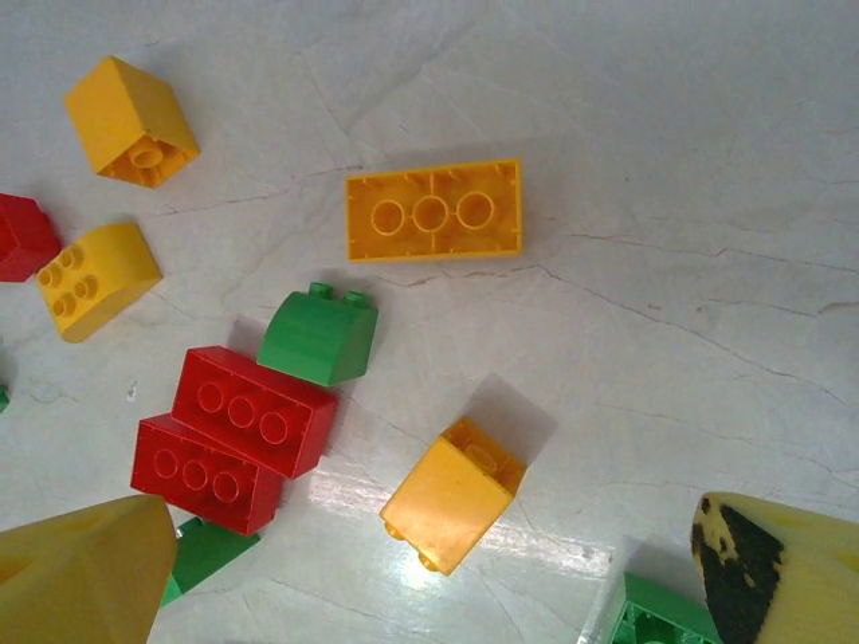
<question>Starting at the middle of the photo, does the path to the green brick at (658, 616) head away from or towards the left border?</question>
<answer>away from</answer>
<question>True or false: from the camera, it is false that the green brick at (658, 616) is right of the green lego at (317, 341)?</question>
<answer>false</answer>
<question>Would the green brick at (658, 616) have a smaller row number than the green lego at (317, 341) in an image array where row 0 is the top?</question>
<answer>no</answer>
